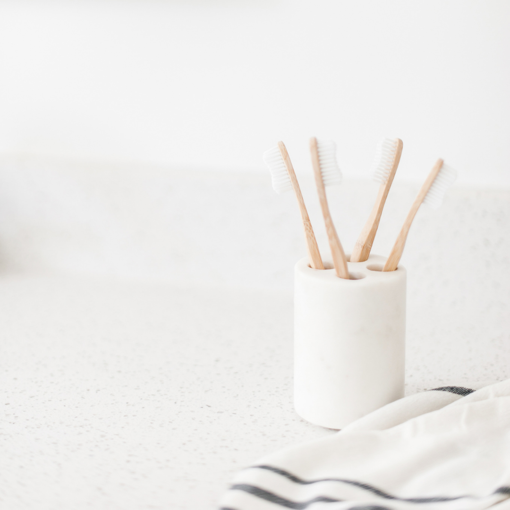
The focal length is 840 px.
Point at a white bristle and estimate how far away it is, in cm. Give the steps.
Position in the image: (383, 159)
Opposite edges: (378, 182), (389, 138)
Apparent size = √((389 − 378)² + (182 − 138)²) = 45 px
True size ≈ 3.1 cm
Depth = focal length × true size / apparent size = 840 × 3.1 / 45 = 57.9 cm
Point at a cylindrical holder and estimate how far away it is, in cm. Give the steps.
Position in the image: (348, 340)
Opposite edges: (335, 428), (358, 262)
Apparent size = √((358 − 335)² + (428 − 262)²) = 168 px
True size ≈ 11.4 cm
Depth = focal length × true size / apparent size = 840 × 11.4 / 168 = 57.0 cm
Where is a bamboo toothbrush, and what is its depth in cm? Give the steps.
Position in the image: (323, 180)
Opposite edges: (316, 139), (340, 277)
Apparent size = √((340 − 316)² + (277 − 139)²) = 140 px
True size ≈ 9.1 cm
Depth = focal length × true size / apparent size = 840 × 9.1 / 140 = 54.6 cm
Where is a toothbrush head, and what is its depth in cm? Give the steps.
Position in the image: (328, 163)
Opposite edges: (324, 141), (333, 185)
Apparent size = √((333 − 324)² + (185 − 141)²) = 45 px
True size ≈ 2.9 cm
Depth = focal length × true size / apparent size = 840 × 2.9 / 45 = 54.1 cm
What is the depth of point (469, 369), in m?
0.700
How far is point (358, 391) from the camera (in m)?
0.573
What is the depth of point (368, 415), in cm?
56.3
